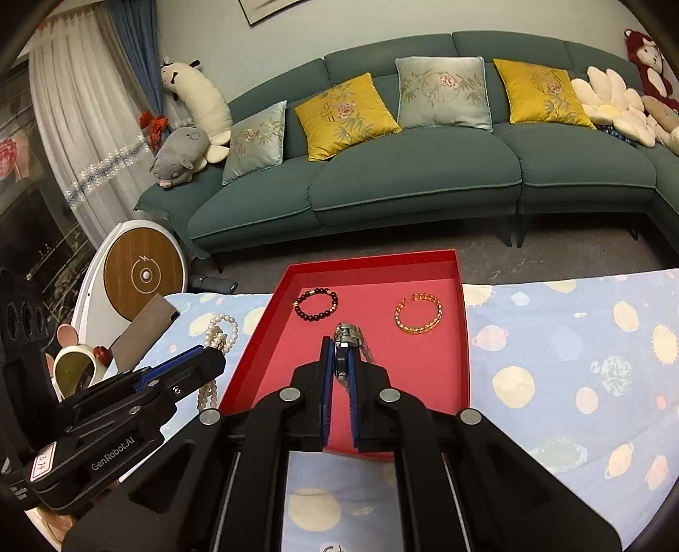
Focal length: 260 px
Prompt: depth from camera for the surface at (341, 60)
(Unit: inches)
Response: The distance between the lens and the surface at (341, 60) is 40.9 in.

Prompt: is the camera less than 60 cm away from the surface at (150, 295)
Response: no

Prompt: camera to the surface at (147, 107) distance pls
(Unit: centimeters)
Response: Relative to the camera, the surface at (147, 107) sits at a depth of 109.0 cm.

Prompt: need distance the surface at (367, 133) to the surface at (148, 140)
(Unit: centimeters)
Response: The estimated distance from the surface at (148, 140) to the surface at (367, 133) is 138.6 cm.

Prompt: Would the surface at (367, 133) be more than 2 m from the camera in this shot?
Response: no

